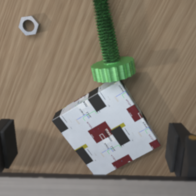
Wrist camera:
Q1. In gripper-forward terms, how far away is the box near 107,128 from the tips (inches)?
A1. 5.4 in

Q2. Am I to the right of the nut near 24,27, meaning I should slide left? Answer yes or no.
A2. yes

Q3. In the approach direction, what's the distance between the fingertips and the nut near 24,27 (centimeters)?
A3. 15.5 cm

